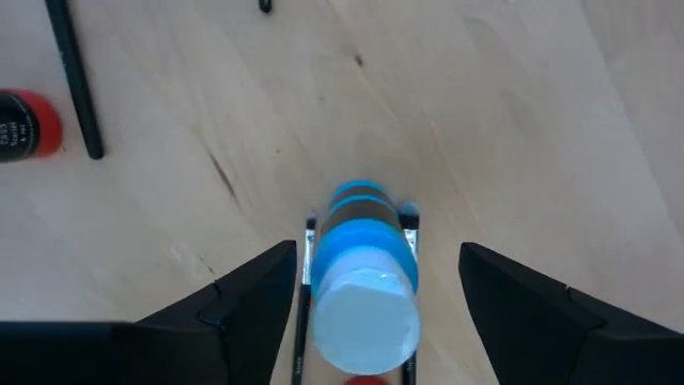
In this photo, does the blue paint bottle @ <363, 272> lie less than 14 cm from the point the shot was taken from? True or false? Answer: true
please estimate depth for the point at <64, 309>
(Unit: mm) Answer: 197 mm
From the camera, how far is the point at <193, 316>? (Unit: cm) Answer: 6.0 cm
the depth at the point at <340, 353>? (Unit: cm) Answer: 8.5 cm
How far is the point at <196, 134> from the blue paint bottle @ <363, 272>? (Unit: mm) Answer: 129 mm
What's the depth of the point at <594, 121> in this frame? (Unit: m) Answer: 0.166 m
